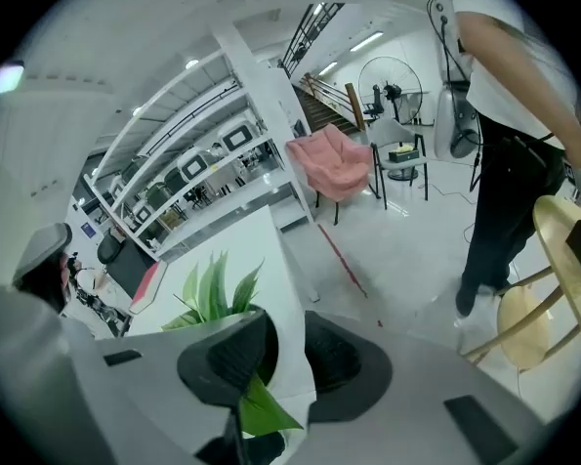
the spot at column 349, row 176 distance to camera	51.8 in
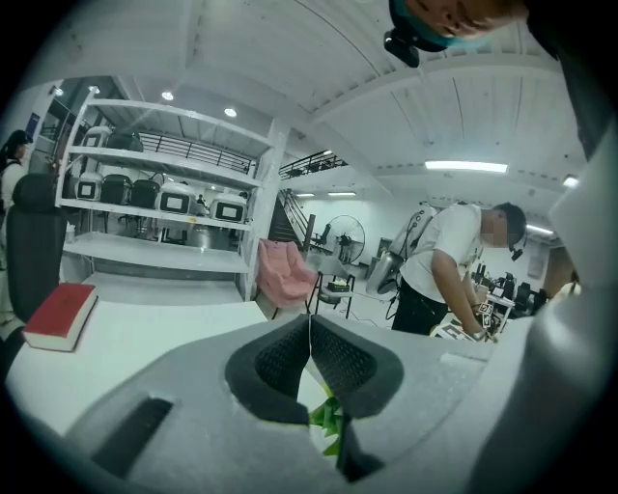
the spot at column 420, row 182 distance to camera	121.5 in
